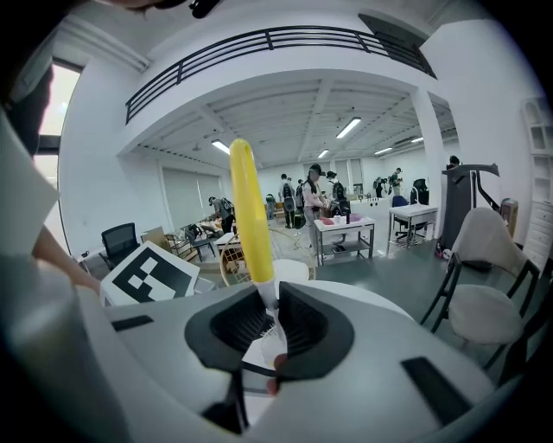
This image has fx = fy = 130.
Q: How far off is the spot at pixel (333, 253) from the spot at pixel (176, 157), in feet?
A: 14.9 ft
Q: Estimate the distance that separates the spot at pixel (383, 259) and the spot at pixel (394, 222). [feet]
A: 7.5 ft
Q: How do the spot at pixel (222, 158) and the spot at pixel (394, 222) compare, which is closer to the camera?
A: the spot at pixel (394, 222)
Q: What's the distance to the spot at pixel (333, 253) from the camera position, in feet?
A: 5.0 ft
Q: Give me the range from the camera to the spot at pixel (383, 259). [feet]
A: 4.3 ft
